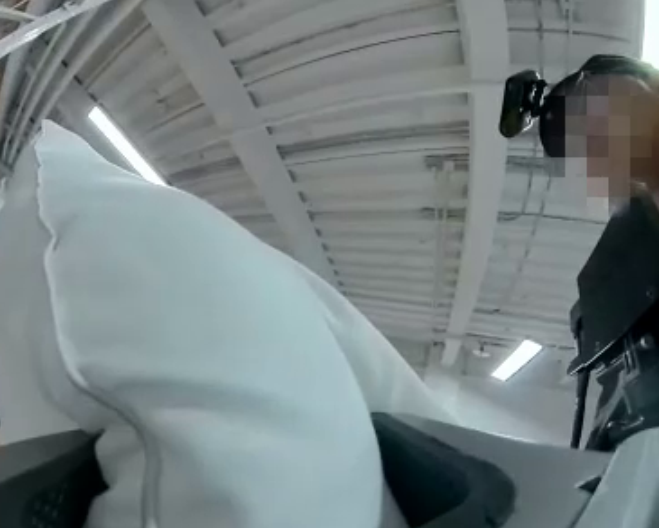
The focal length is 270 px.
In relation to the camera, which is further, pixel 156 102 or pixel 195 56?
pixel 156 102

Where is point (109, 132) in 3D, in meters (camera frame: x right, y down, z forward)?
(-1.652, -1.080, 1.584)

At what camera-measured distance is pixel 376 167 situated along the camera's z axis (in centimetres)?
219.6

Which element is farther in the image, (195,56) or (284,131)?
(284,131)

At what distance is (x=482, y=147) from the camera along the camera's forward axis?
145.4cm

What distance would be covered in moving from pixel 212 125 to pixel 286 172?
0.800 metres

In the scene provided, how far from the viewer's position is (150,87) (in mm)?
1874

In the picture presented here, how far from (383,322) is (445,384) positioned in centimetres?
139.4

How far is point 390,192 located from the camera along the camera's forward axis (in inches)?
93.12

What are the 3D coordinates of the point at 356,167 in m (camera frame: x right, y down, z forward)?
(0.238, -0.794, 2.242)

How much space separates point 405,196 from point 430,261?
91.8 cm

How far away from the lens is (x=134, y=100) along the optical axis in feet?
6.548

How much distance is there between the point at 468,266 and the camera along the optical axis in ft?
7.506

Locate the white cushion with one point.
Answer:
(210, 418)

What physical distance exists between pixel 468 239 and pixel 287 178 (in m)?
1.590

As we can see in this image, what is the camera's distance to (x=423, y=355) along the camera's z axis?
4.580m

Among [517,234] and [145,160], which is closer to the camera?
[145,160]

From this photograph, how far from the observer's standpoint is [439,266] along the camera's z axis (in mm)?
2956
